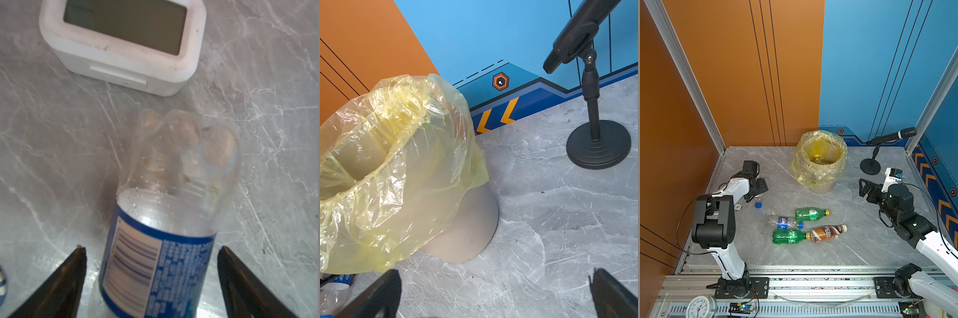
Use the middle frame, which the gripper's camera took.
How far are the fingers' ends from the bin at (374, 204)? No need to be exact. Write numbers in words.
Answer: six inches
